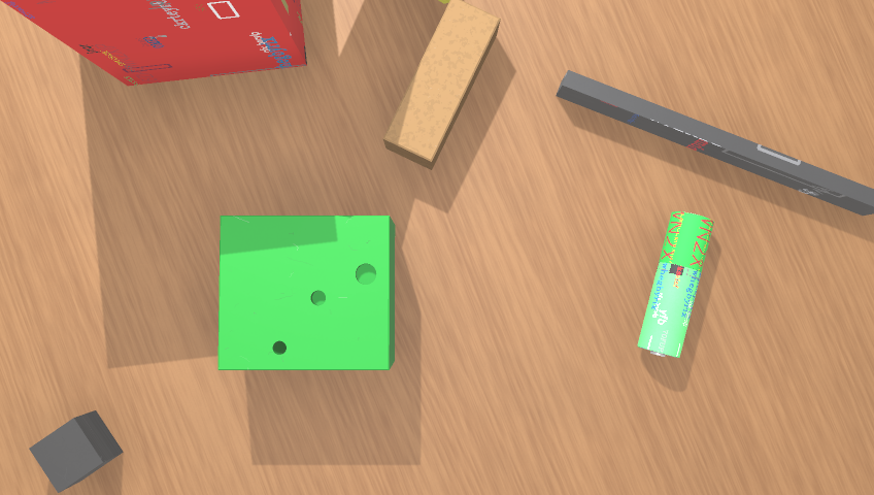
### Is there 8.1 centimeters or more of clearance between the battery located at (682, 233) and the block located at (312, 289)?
Yes.

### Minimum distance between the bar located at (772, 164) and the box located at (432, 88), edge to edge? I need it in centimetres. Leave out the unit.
4.0

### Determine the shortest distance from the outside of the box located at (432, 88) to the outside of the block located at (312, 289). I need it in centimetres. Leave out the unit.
3.3

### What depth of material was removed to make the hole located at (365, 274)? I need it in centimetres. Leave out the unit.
0.4

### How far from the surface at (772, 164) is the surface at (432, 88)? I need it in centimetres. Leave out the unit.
17.0

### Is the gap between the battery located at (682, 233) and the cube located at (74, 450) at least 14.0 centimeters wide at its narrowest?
Yes.

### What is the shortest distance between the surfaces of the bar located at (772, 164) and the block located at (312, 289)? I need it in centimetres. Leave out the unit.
10.6

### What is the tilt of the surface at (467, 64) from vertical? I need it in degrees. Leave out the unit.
90

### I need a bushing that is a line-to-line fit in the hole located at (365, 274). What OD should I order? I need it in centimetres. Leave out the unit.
1.0

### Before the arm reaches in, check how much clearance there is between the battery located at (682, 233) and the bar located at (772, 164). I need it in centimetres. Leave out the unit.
3.4

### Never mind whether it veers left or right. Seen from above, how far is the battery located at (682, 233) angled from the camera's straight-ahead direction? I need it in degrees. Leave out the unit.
13

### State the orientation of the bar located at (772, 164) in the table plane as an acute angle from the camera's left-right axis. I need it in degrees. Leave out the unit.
22

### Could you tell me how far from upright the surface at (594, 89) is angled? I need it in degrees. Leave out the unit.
90

